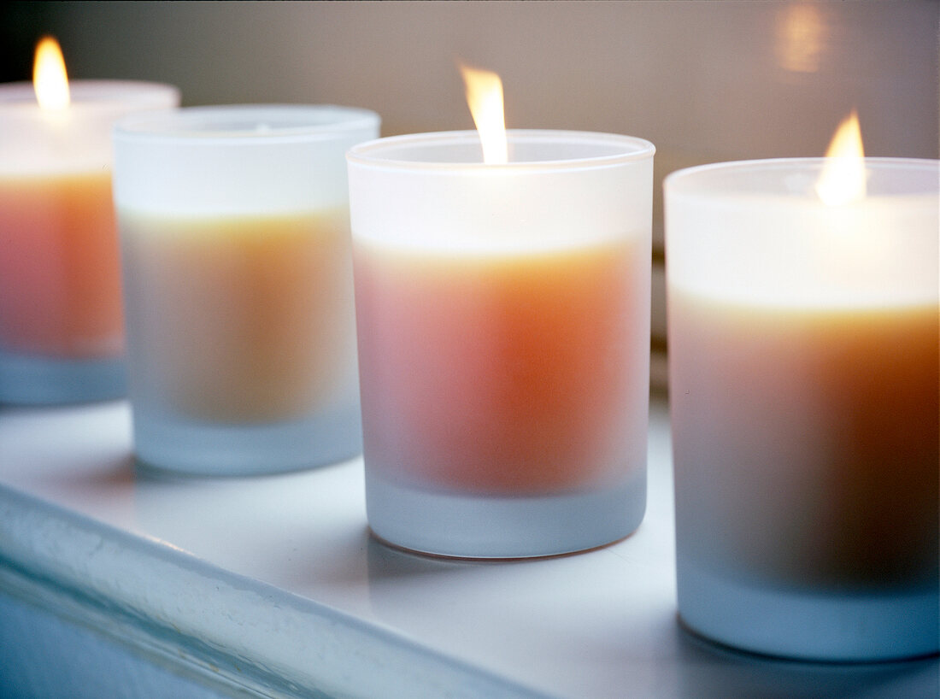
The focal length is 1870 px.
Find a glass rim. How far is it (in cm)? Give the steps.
Position in the image: (513, 134)
Endpoints: (346, 154), (654, 149)
Size in the image = sqrt((654 - 346)**2 + (154 - 149)**2) = 308 px
True size ~ 7.4 cm
Depth = focal length * true size / size in the image = 1870 * 7.4 / 308 = 44.9 cm
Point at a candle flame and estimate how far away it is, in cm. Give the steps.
Position in the image: (487, 112)
Endpoints: (477, 68), (499, 162)
Size in the image = sqrt((499 - 477)**2 + (162 - 68)**2) = 97 px
True size ~ 2.3 cm
Depth = focal length * true size / size in the image = 1870 * 2.3 / 97 = 44.3 cm
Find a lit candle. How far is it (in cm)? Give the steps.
Position in the image: (502, 337)
Endpoints: (490, 74), (506, 555)
Size in the image = sqrt((506 - 490)**2 + (555 - 74)**2) = 481 px
True size ~ 11.1 cm
Depth = focal length * true size / size in the image = 1870 * 11.1 / 481 = 43.2 cm
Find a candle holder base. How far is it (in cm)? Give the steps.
Position in the image: (503, 519)
Endpoints: (369, 520), (642, 519)
Size in the image = sqrt((642 - 369)**2 + (520 - 519)**2) = 273 px
True size ~ 6.4 cm
Depth = focal length * true size / size in the image = 1870 * 6.4 / 273 = 43.8 cm
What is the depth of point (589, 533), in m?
0.442
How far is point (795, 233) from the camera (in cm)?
36.8
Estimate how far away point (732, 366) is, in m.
0.382
